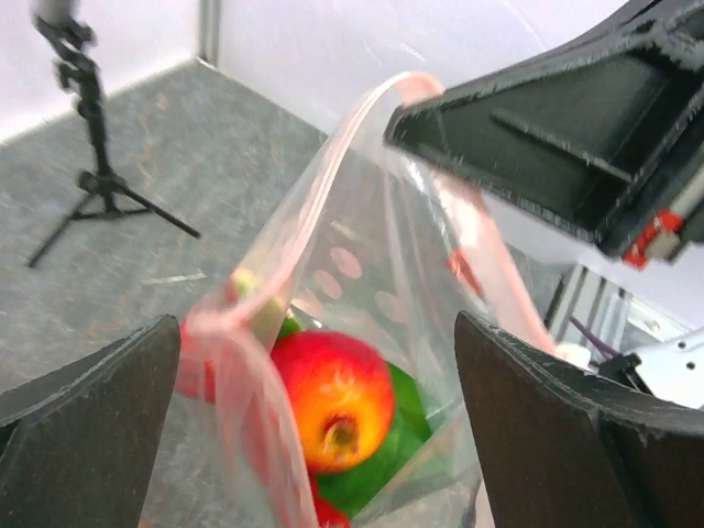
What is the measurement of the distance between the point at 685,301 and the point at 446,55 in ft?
1.580

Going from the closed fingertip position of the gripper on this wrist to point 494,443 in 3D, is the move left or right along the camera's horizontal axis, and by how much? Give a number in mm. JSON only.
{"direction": "right", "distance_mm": 46}

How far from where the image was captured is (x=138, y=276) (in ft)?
1.692

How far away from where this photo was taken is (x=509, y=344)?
0.382 ft

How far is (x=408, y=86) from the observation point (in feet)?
0.537

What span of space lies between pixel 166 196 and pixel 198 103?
0.213 metres

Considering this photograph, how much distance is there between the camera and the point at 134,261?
20.73 inches

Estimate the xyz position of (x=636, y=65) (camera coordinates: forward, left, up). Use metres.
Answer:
(0.150, -0.087, 0.061)

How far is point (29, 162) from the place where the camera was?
1.883 ft

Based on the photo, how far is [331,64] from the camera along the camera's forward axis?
738 millimetres

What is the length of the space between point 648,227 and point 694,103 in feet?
0.120

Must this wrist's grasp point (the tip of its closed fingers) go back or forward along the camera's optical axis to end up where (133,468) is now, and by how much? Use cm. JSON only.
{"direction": "back", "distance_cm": 4.0}

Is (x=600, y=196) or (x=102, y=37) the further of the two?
(x=102, y=37)

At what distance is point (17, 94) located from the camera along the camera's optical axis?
591 millimetres

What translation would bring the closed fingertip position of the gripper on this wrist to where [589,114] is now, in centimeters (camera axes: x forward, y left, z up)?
(0.9, -8.8, 6.7)

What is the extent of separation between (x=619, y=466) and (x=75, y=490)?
0.090 meters

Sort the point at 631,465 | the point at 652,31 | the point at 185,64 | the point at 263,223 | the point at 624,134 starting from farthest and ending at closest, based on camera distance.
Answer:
the point at 185,64, the point at 263,223, the point at 624,134, the point at 652,31, the point at 631,465

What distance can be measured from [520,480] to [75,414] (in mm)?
91

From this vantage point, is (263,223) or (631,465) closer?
(631,465)

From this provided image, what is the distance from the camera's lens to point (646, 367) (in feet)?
1.364

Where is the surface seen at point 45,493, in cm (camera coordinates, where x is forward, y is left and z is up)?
(7.4, 5.0, -3.7)

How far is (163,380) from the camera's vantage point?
0.425 feet

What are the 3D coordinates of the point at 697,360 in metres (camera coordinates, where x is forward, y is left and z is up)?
(0.406, -0.283, -0.079)

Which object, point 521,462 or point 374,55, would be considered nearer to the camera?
point 521,462

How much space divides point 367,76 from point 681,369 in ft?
1.781

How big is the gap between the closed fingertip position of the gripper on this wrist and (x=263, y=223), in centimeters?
48.4

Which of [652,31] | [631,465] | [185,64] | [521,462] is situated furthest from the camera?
[185,64]
